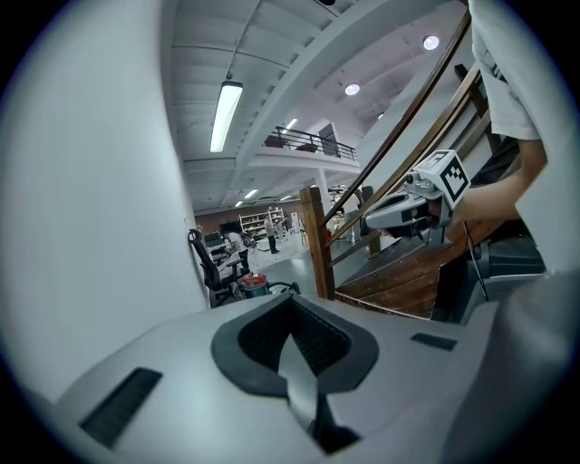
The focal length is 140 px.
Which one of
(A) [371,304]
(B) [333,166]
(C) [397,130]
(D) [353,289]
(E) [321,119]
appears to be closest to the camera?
(C) [397,130]

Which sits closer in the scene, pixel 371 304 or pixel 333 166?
pixel 371 304

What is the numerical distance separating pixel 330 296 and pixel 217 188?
435.8 cm

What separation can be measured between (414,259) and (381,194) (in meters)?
0.544

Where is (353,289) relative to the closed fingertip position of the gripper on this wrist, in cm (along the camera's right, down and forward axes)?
(66.3, 58.9, 119.2)

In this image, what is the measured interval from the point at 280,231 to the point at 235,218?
1942mm

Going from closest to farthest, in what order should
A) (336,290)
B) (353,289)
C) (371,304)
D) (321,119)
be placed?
(371,304) < (353,289) < (336,290) < (321,119)

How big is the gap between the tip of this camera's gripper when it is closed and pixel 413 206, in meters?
0.209

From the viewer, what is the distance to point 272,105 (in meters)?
1.350

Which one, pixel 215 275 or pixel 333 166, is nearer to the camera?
pixel 215 275

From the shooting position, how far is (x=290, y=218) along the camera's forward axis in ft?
16.845

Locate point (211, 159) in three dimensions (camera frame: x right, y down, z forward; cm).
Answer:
(-174.5, -153.4, 258.8)

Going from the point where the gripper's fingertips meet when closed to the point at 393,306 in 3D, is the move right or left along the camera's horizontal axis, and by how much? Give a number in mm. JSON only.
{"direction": "right", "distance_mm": 914}

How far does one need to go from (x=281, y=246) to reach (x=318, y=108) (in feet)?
14.829

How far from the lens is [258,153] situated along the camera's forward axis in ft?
9.961

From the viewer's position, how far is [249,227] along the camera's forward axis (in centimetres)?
506.2

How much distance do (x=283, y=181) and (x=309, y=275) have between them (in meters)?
3.367

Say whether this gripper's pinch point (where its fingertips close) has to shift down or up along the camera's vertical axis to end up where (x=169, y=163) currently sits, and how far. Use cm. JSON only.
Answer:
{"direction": "up", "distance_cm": 69.9}

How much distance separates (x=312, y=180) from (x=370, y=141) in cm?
272.6

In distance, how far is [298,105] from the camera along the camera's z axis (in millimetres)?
2893

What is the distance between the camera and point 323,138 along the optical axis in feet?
13.888

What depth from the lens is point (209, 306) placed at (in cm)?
159.6

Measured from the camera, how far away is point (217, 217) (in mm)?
5057

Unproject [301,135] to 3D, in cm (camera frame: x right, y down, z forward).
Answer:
(35.5, -307.7, 395.7)

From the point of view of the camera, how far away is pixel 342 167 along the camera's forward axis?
4.682m

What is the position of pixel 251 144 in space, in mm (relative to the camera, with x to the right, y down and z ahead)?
(-692, -1504, 2149)
